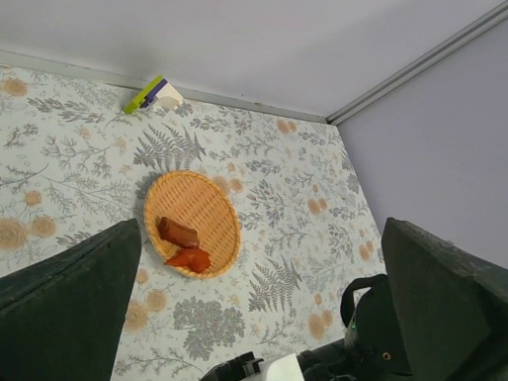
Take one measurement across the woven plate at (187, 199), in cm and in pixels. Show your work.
True size ≈ 17.7 cm
Opposite edges: (153, 185), (232, 264)
Size in the image = √((232 - 153)² + (264 - 185)²) = 112 px
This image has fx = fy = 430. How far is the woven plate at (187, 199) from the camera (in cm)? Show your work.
Distance = focal length × true size / size in the image = 430 × 17.7 / 112 = 68.0 cm
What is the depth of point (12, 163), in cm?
52.9
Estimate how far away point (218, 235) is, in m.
0.703
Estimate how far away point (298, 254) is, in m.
0.843
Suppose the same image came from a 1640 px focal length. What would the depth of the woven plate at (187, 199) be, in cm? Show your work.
Distance = focal length × true size / size in the image = 1640 × 17.7 / 112 = 259.2 cm
